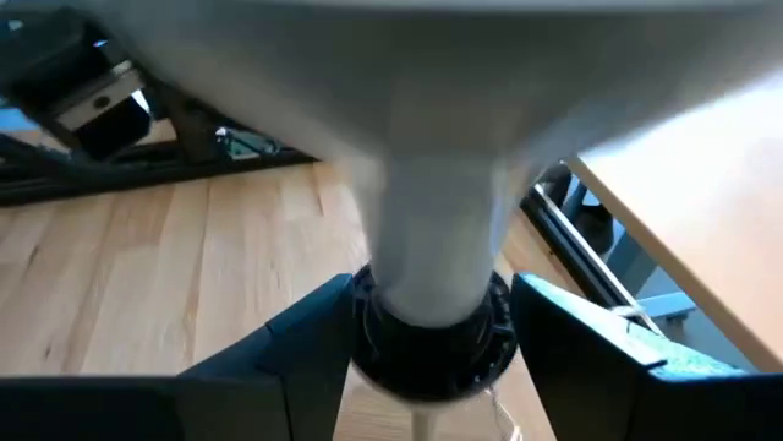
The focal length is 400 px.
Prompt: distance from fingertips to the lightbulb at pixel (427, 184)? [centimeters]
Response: 5

